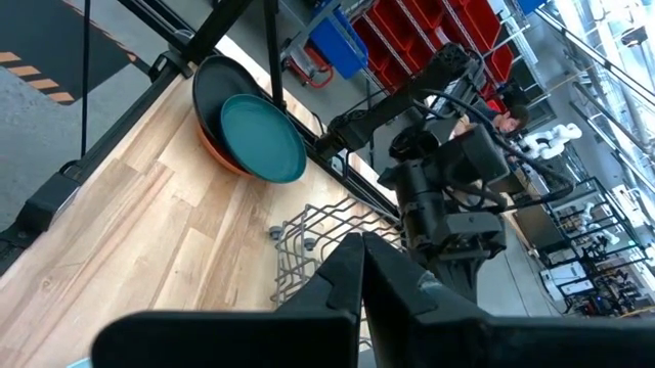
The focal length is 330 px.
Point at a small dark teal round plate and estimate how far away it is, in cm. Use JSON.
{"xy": [264, 144], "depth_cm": 64.5}
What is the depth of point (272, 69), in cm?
67.5
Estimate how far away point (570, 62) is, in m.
4.450
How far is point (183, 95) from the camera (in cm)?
60.7
